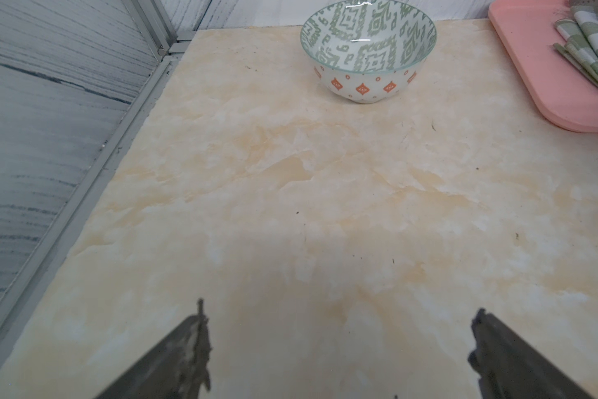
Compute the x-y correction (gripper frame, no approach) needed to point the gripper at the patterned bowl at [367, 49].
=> 1.7 inches right, 2.2 inches up
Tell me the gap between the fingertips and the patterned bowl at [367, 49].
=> about 11.7 inches
